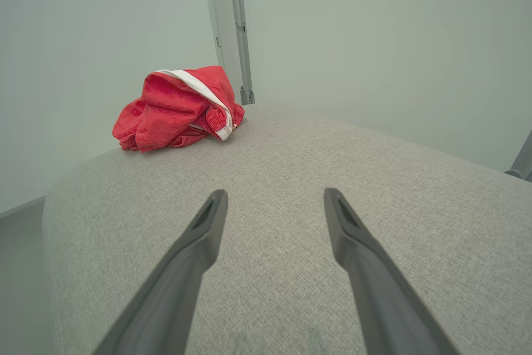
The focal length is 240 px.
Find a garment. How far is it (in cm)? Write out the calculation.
Location: (184, 109)
Endpoints: (171, 70), (181, 145)
Size in pixels = sqrt((181 - 171)^2 + (145 - 70)^2) = 76 px
Actual size: about 11.6 cm
Distance from the camera = focal length * actual size / size in pixels = 240 * 11.6 / 76 = 36.6 cm
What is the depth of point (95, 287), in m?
0.222
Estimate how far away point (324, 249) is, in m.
0.210
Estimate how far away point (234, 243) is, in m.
0.229
